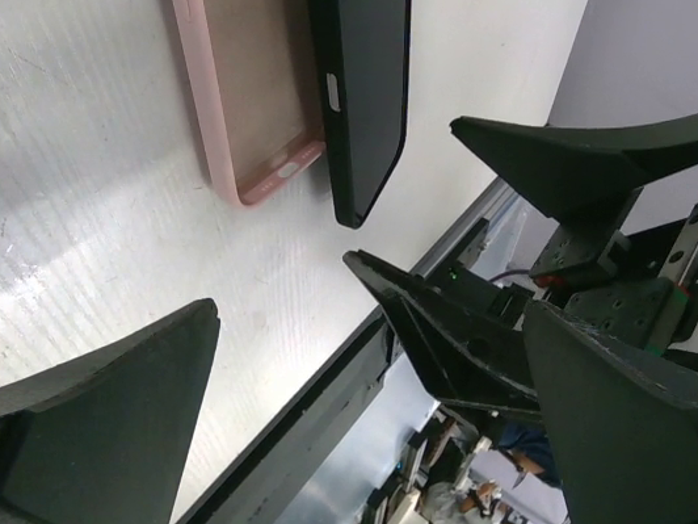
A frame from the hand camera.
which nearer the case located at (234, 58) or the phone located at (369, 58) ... The case
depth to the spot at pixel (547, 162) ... 23.8 centimetres
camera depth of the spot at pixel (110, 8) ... 13.2 centimetres
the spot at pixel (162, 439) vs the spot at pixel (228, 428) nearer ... The spot at pixel (162, 439)
